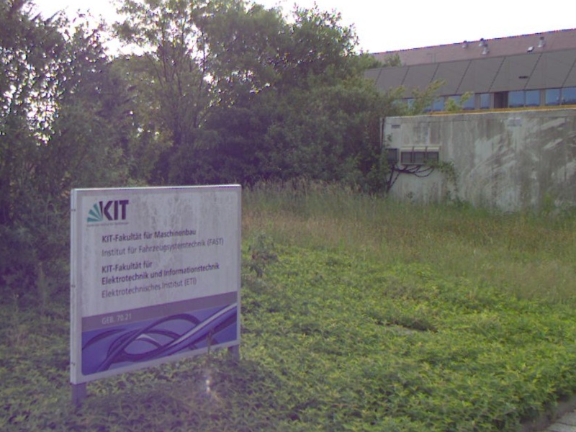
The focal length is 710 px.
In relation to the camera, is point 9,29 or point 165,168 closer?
point 9,29

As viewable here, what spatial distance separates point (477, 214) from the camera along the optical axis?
15.7 m

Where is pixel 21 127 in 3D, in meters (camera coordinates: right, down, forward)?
(-2.40, -0.77, 6.17)

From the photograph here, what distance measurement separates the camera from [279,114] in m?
20.3

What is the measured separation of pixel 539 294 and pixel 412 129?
35.4 feet

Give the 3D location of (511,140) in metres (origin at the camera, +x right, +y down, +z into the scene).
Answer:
(4.75, -1.65, 17.24)

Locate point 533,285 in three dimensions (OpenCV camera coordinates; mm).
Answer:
(2491, 684, 8427)

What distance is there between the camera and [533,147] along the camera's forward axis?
16981 mm

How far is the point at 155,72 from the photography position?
22469mm

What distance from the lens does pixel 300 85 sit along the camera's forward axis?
22438 millimetres

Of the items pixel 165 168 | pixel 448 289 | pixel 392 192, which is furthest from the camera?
pixel 165 168

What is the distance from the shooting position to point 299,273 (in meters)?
8.30

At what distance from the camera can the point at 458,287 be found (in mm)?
8339

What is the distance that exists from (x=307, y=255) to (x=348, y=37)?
1647 cm

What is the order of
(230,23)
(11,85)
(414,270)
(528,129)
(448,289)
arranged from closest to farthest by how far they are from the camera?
(11,85) → (448,289) → (414,270) → (528,129) → (230,23)

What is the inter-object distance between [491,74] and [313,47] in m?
43.4

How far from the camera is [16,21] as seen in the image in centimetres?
592

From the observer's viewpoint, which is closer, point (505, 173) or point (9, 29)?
point (9, 29)

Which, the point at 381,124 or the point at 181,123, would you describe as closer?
the point at 381,124

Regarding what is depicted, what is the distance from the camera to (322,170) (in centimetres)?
1813

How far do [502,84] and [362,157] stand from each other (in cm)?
4660

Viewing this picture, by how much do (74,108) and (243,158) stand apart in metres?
14.0

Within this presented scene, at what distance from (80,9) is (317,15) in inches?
704
